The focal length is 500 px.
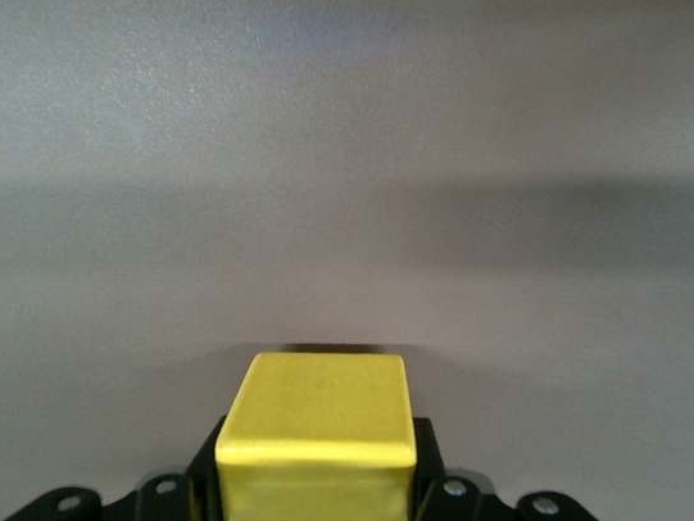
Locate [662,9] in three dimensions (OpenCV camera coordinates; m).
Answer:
(0.098, -0.078, 0.151)

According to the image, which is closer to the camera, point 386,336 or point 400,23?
point 400,23

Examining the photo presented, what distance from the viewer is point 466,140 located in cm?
16.2

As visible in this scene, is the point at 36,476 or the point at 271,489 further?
the point at 36,476

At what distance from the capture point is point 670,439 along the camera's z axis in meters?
0.184

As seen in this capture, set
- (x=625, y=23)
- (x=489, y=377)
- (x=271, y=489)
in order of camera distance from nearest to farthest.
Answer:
(x=271, y=489) → (x=625, y=23) → (x=489, y=377)

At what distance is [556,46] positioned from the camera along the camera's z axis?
0.155 meters

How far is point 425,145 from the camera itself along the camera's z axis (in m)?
0.163

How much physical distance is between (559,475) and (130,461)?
6.64 inches

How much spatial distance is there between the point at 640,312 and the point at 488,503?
0.332 ft

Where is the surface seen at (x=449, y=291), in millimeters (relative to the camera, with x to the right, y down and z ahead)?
(36, 11, 175)

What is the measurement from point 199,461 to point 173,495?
1.7cm

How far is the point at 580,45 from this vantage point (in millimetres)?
154

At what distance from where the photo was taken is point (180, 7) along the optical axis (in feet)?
0.515

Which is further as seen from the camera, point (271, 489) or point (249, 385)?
point (249, 385)

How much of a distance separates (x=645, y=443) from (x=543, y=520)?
114 millimetres

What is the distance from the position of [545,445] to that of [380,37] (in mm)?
159

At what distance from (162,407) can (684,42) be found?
0.719 ft

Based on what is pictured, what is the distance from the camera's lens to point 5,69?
6.44 inches

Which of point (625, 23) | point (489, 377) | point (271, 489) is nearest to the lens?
point (271, 489)

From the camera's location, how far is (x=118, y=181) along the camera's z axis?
6.71 inches

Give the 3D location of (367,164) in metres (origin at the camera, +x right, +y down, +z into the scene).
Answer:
(0.007, -0.032, 0.166)

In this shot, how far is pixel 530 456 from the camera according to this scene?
188mm
